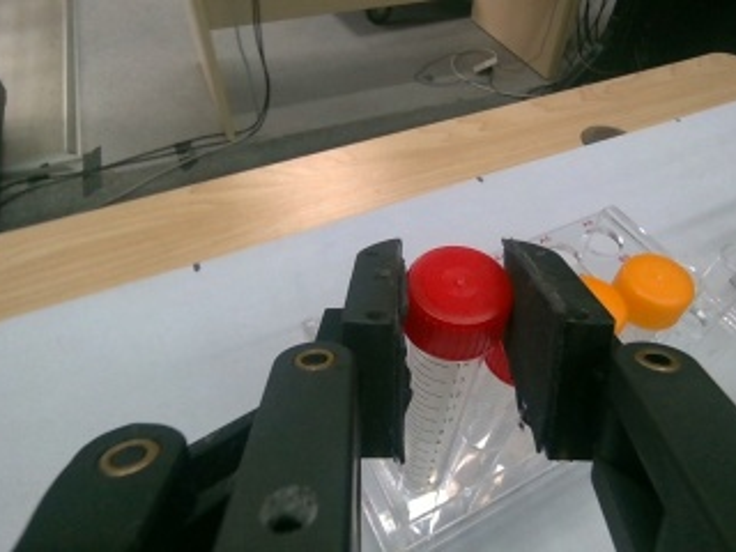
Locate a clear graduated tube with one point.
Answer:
(458,302)

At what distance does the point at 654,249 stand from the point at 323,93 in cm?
173.5

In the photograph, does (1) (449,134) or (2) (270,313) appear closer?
(2) (270,313)

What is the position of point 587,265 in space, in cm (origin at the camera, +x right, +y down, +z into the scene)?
(9.4, -0.4, 20.7)

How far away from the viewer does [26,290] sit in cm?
32.1

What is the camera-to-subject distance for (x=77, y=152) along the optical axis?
156.1 cm

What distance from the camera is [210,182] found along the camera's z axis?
38.9cm

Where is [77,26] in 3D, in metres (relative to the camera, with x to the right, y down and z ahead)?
(-1.215, -1.048, 2.169)

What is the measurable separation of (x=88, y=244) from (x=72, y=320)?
0.085 meters

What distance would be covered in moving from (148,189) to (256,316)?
4.311 feet

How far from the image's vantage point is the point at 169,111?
1722 mm

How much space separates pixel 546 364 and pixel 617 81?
1.684ft

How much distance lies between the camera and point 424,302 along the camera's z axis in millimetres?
101

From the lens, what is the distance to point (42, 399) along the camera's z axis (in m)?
0.251

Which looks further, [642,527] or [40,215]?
[40,215]

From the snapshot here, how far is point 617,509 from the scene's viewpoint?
6.9cm

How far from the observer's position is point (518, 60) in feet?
6.444

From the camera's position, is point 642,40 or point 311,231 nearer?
point 311,231
